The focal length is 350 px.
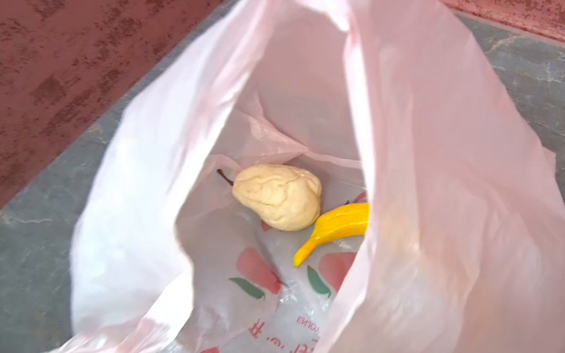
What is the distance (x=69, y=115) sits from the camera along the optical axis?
58.6cm

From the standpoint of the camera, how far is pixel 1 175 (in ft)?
1.812

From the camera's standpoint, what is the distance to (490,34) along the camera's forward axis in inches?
17.83

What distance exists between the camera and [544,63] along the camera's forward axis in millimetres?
408

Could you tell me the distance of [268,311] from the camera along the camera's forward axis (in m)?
0.336

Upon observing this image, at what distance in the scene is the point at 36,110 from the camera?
0.553 meters

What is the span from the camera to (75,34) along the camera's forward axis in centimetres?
55.5

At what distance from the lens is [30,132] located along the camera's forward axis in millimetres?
560

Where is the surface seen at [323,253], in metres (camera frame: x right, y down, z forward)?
(0.044, 0.075, 0.361)

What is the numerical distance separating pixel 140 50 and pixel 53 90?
138 mm

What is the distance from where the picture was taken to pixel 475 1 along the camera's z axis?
1.603 feet

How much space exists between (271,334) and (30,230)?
13.36 inches

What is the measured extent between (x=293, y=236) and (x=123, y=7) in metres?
0.428

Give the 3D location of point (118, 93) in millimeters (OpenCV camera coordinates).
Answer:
(-254, -119, 630)

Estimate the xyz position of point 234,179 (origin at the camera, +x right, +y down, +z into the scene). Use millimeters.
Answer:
(-46, 4, 380)

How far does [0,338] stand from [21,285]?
54 millimetres

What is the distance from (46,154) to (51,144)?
0.016m
